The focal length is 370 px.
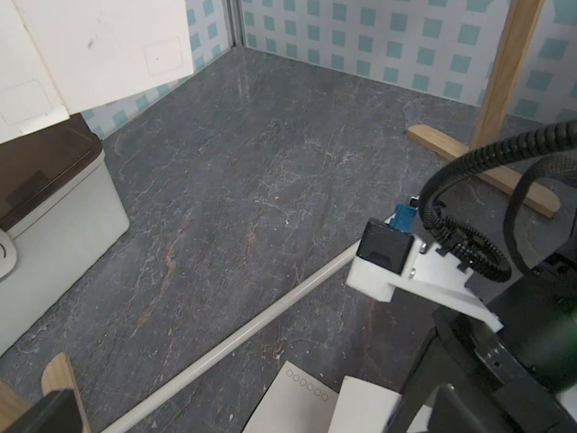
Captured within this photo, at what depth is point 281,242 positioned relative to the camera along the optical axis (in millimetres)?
495

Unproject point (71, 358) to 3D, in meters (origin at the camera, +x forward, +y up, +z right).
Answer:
(0.398, -0.151, -0.247)

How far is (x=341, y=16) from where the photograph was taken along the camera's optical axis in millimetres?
737

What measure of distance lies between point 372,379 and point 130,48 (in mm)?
351

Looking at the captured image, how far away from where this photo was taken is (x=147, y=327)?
1.381 feet

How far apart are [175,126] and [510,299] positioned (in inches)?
23.34

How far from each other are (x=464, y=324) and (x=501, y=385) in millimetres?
38

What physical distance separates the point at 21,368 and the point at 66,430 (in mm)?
407

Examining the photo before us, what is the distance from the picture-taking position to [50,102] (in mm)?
158

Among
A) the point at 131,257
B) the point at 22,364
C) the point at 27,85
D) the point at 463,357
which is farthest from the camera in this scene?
the point at 131,257

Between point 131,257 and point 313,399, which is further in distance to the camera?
point 131,257

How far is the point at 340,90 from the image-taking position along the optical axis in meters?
0.720

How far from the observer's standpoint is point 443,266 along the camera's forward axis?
23.2 cm

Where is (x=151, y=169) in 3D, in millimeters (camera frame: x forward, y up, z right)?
(601, 75, -234)

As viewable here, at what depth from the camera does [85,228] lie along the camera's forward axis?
433mm

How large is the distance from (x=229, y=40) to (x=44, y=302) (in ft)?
2.332

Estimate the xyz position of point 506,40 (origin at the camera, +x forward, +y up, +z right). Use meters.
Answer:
(0.430, 0.182, 0.238)

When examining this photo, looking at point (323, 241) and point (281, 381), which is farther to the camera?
point (323, 241)

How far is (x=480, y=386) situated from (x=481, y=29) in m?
0.586

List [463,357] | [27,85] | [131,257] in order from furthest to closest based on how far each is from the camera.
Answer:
[131,257]
[463,357]
[27,85]

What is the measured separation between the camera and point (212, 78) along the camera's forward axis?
0.782m

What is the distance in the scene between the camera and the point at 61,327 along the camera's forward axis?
422mm

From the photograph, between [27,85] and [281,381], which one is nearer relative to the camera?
[27,85]
